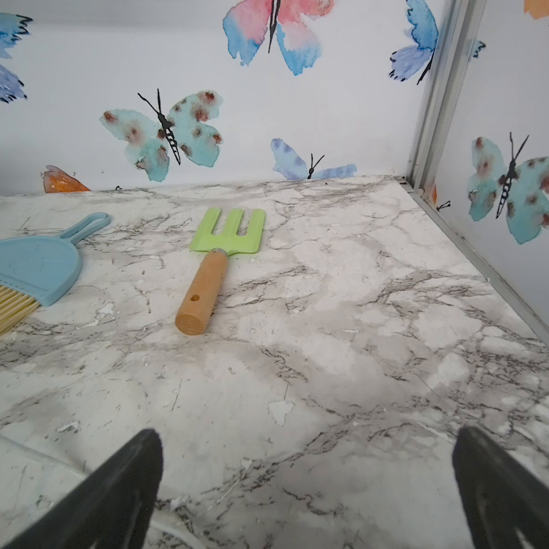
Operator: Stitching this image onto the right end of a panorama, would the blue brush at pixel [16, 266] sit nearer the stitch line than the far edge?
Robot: yes
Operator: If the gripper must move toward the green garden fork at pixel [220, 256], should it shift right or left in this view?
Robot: left
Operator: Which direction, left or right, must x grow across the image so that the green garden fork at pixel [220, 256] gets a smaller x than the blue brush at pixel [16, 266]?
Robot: left
